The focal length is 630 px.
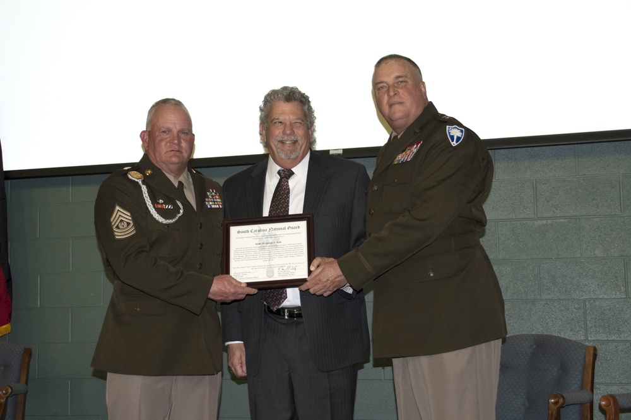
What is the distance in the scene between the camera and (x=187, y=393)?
2.80 metres

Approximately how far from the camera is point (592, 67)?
3.24m

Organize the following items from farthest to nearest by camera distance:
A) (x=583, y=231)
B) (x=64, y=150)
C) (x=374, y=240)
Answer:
1. (x=64, y=150)
2. (x=583, y=231)
3. (x=374, y=240)

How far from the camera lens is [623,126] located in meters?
3.22

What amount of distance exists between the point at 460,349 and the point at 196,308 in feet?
3.63

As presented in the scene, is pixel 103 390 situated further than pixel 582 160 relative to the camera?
Yes

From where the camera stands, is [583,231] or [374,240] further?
[583,231]

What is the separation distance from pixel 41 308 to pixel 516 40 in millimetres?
3337

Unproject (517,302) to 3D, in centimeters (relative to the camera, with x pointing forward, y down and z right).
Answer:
(344, 51, 111)

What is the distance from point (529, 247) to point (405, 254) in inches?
49.7

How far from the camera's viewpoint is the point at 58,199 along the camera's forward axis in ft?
13.5

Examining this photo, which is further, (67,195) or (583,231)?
(67,195)

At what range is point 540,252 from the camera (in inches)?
134

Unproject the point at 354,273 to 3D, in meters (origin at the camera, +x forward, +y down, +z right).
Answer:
(2.52, 0.26, 0.16)

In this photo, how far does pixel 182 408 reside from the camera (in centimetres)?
278

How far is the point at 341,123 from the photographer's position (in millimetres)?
3627

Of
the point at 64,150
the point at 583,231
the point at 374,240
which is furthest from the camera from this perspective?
the point at 64,150

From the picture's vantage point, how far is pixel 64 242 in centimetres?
410

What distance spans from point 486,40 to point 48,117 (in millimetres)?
2733

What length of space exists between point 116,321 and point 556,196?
92.1 inches

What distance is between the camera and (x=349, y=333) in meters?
2.72

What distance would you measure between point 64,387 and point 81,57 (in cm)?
212

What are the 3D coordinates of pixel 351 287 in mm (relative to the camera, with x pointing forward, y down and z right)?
(2641, 324, 153)
